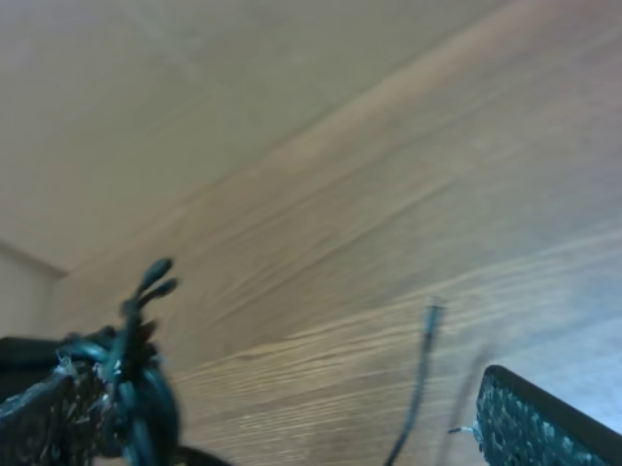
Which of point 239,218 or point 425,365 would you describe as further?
point 239,218

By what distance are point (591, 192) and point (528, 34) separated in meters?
0.253

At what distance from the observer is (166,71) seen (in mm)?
644

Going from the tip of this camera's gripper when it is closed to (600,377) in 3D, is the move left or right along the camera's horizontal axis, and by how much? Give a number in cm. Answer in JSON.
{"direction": "right", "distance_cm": 21.8}

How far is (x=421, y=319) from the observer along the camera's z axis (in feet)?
1.393

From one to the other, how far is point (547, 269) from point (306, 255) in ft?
0.941

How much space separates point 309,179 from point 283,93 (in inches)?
6.00

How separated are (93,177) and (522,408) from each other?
2.880ft

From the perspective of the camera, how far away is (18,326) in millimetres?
953

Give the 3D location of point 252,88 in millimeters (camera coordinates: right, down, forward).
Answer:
(-95, -233, 672)

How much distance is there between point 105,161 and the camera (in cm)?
77.8

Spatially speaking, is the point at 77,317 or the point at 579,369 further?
the point at 77,317

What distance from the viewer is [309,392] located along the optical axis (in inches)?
18.06

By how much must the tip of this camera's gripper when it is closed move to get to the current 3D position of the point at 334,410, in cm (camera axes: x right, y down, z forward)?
(2.8, 14.7, 33.5)

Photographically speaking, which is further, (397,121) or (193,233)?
(193,233)

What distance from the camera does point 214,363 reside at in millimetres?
571

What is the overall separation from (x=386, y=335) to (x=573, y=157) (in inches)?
9.96

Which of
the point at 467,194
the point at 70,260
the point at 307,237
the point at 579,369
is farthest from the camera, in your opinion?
the point at 70,260

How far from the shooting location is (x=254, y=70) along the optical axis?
648 millimetres

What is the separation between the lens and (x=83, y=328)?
0.855 metres

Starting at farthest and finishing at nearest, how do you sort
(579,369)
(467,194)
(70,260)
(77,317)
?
(70,260) > (77,317) > (467,194) > (579,369)

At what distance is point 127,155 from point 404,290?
58.3 cm

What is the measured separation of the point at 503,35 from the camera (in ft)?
1.808

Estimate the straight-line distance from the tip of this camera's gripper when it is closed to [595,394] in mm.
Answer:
316

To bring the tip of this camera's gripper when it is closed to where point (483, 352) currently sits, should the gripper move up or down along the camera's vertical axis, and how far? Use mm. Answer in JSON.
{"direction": "down", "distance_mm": 71}

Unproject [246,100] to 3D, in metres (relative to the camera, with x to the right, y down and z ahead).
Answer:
(-0.106, -0.219, 0.688)

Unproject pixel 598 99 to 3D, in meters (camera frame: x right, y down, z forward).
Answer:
(0.288, -0.135, 0.428)
